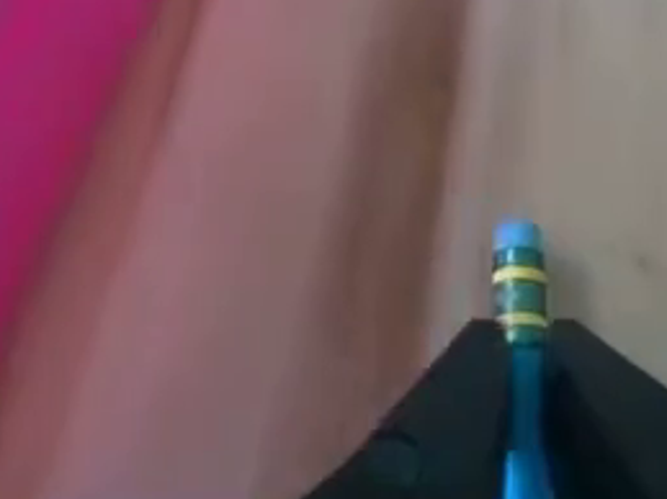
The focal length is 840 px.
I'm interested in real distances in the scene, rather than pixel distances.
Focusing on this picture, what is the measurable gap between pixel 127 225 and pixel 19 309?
0.02 m

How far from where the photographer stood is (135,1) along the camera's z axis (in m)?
0.14

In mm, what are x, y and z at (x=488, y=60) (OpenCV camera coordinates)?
(26, -32, 138)

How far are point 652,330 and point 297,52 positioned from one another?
0.07 meters

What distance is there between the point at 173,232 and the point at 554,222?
56mm

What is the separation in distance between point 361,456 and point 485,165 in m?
0.07

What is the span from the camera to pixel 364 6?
143 millimetres

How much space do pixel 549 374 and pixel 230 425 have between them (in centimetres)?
4.3

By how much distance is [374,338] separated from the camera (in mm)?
118

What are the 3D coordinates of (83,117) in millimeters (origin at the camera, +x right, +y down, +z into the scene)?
(-36, -20, 130)

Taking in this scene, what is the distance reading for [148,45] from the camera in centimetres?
13.8

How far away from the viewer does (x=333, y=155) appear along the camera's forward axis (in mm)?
130

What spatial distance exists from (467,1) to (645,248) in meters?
0.06

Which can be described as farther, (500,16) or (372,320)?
(500,16)

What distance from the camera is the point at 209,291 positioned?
121 millimetres

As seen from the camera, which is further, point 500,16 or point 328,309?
point 500,16

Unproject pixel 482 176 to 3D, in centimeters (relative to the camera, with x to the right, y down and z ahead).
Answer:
(2.3, -1.1, 12.7)

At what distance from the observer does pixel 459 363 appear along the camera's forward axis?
90 mm

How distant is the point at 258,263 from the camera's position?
0.12 meters

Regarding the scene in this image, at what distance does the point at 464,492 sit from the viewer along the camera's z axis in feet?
0.21

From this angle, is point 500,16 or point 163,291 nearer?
point 163,291
